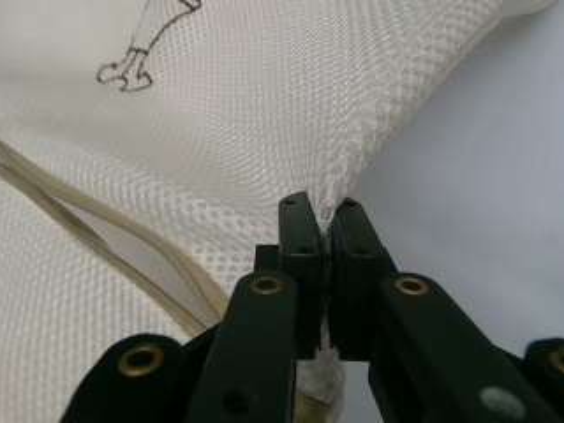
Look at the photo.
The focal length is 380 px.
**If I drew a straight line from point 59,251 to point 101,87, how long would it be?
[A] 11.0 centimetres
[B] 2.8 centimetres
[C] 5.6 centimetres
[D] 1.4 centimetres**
A

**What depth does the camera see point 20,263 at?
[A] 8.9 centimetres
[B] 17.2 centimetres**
B

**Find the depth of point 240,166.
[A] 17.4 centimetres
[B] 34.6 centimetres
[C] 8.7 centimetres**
A

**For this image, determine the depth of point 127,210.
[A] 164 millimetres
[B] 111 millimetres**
A

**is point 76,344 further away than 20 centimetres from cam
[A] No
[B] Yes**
A

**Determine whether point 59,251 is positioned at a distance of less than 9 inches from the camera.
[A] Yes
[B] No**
A

